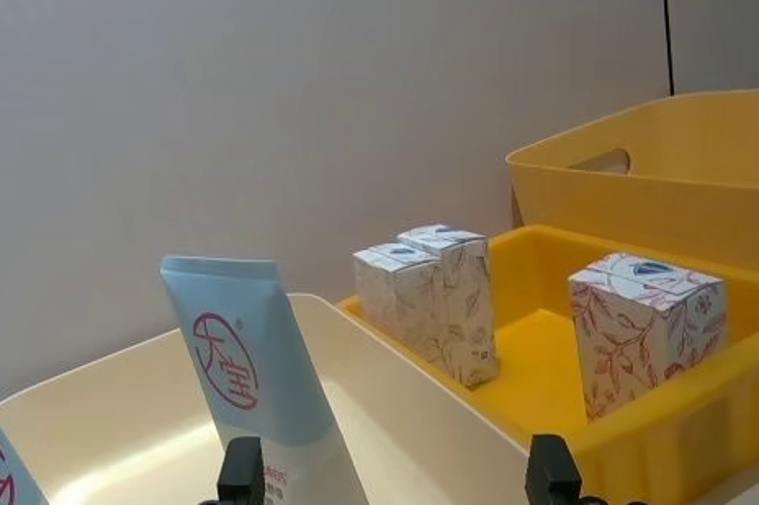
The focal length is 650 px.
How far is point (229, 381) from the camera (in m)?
0.232
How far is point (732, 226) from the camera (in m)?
0.335
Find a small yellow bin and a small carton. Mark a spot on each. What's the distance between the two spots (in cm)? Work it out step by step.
Small yellow bin: at (661, 450), depth ≈ 26.8 cm
Small carton: at (646, 317), depth ≈ 26.7 cm
Offset across the image ≈ 5.6 cm
Depth offset = 26.8 - 26.7 = 0.1 cm
Total distance = sqrt(offset across the image^2 + depth offset^2) = sqrt(5.6^2 + 0.1^2) = 5.6 cm
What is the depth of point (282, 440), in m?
0.221
